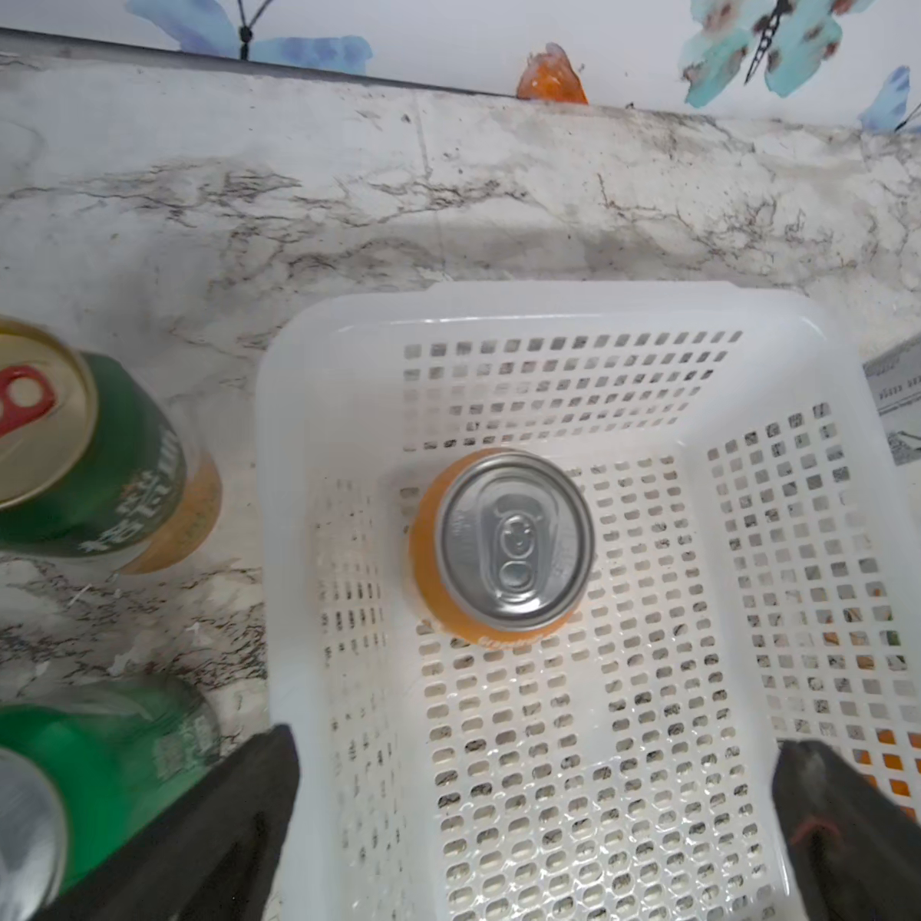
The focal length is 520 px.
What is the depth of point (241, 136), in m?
0.30
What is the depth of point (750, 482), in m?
0.28
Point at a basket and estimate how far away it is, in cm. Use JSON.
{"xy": [538, 781], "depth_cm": 26.2}
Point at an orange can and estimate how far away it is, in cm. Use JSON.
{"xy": [503, 526], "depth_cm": 16.6}
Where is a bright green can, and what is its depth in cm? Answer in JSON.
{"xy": [11, 794], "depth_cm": 12.5}
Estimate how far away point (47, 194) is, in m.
0.26
